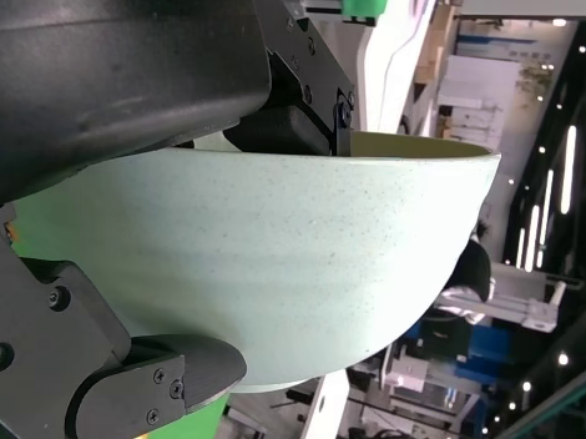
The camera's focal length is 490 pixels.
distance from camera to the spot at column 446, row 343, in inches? 128.2 in
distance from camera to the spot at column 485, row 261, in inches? 82.7 in
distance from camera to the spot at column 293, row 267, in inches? 5.1 in
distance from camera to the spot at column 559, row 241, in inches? 232.2 in
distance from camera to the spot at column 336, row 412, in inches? 70.1 in
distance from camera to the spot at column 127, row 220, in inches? 4.9 in
